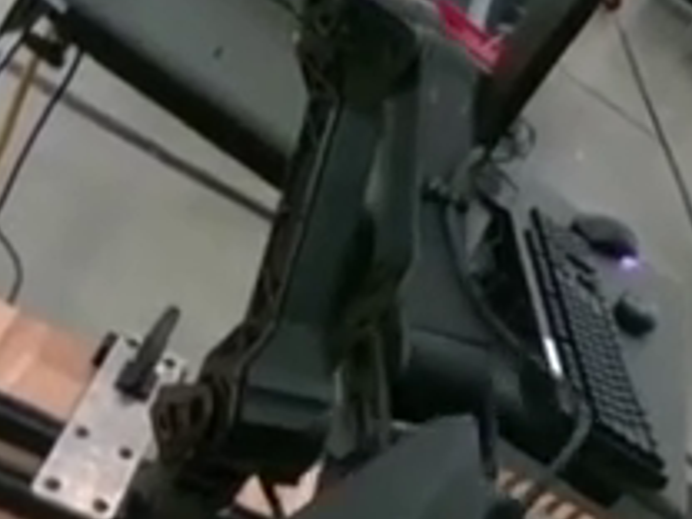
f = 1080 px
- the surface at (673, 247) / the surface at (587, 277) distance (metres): 3.042
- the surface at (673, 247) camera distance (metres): 4.126
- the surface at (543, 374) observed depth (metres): 1.016
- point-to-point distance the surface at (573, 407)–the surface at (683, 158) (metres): 4.091
